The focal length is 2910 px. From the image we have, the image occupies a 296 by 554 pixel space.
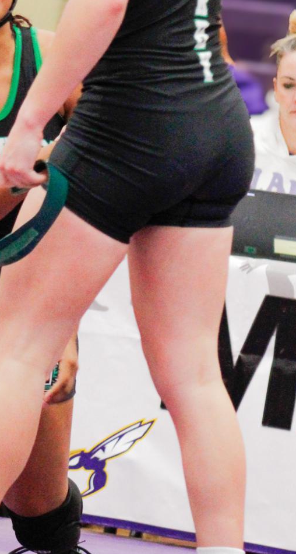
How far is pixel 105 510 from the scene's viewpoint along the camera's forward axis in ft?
24.7

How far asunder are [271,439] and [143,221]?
3.11m

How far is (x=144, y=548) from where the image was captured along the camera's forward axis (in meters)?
7.26

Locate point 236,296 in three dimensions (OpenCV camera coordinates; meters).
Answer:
(0.23, 0.05, 7.54)

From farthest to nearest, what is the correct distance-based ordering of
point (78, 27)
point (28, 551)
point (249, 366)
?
1. point (249, 366)
2. point (28, 551)
3. point (78, 27)

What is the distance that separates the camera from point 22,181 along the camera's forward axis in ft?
13.4

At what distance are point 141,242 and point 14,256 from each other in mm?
318

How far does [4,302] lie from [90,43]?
1.60 ft

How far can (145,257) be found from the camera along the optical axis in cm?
443

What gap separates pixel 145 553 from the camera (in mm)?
7077

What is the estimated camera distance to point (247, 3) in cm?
2119

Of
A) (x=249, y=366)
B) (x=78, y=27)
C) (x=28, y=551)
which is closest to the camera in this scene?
(x=78, y=27)

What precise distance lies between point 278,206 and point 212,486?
340 centimetres

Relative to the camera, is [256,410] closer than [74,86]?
No

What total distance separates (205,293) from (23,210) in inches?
12.1

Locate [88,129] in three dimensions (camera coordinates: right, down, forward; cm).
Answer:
(-9, -22, 427)

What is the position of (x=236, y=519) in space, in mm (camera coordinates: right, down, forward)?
(133, 363, 4372)

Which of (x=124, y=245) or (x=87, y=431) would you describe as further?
(x=87, y=431)

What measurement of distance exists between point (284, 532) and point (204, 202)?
9.81 ft

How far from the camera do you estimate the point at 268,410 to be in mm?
7384

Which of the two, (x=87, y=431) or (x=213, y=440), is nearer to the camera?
(x=213, y=440)

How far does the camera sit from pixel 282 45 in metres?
8.57

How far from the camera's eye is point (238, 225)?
7.68 metres
